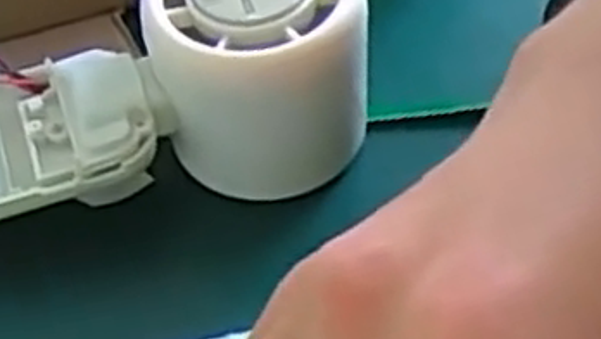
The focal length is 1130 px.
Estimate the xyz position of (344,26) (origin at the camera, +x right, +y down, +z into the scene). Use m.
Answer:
(0.010, -0.034, 0.270)

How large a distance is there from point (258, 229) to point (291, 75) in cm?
5.4

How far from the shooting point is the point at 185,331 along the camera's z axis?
12.07 inches

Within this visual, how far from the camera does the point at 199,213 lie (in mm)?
307

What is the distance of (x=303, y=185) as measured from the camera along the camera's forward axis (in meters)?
0.301

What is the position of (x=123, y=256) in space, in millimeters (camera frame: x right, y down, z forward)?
(-47, 23, 302)

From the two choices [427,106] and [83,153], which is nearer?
[83,153]

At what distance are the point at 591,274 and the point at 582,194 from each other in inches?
0.80

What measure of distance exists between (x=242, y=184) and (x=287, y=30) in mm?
48

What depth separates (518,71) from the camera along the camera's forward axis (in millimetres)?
236

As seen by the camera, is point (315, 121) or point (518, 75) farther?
point (315, 121)

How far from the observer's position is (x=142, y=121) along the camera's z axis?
0.286 meters

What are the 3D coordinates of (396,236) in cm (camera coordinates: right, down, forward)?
(1.5, 1.0, 17.7)

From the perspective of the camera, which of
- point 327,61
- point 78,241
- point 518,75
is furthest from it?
point 78,241

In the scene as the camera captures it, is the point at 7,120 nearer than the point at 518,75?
No

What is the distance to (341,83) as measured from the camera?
279 mm

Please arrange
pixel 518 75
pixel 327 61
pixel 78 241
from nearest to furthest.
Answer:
pixel 518 75, pixel 327 61, pixel 78 241

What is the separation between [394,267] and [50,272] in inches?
5.96

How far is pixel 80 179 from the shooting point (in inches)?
11.12

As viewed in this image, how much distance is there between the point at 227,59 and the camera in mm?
266

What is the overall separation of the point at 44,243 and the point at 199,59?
6.9 centimetres

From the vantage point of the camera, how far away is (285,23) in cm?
27.2
